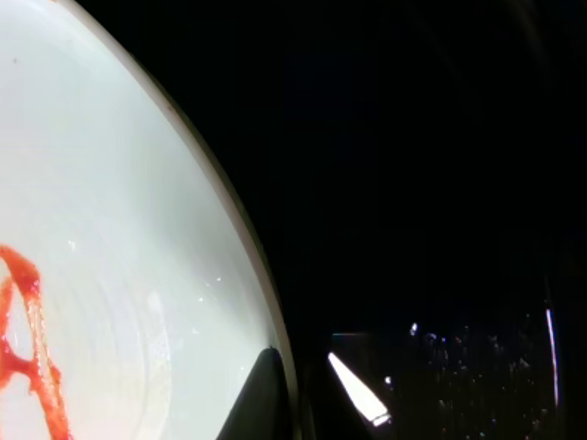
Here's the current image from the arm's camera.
- What's the 3D distance the point at (144,93) to the point at (30,95) in metres?
- Looks like 0.029 m.
- How far back from the lens is the point at (556,366) in metres?
- I'd say 0.102 m.
- So how far away from us is the point at (484,347) in this picture in metres?
- 0.103 m or so.
